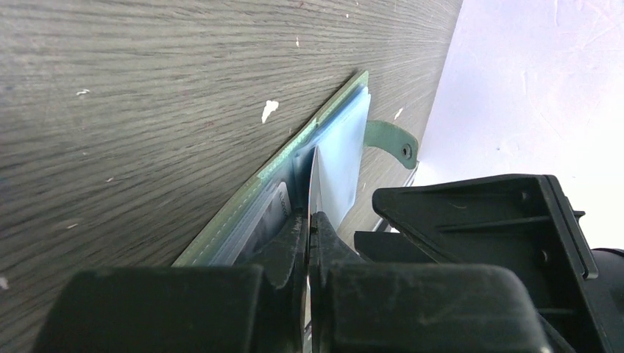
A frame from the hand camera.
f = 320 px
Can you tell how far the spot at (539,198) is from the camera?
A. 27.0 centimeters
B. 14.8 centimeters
B

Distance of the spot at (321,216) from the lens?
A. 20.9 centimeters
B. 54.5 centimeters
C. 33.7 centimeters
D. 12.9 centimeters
D

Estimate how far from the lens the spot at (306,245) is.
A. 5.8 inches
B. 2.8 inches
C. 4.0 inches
C

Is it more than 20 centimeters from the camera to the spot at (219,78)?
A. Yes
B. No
B

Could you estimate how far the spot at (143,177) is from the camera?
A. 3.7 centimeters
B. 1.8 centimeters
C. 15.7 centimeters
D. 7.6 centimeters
D

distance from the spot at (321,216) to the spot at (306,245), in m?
0.030 meters

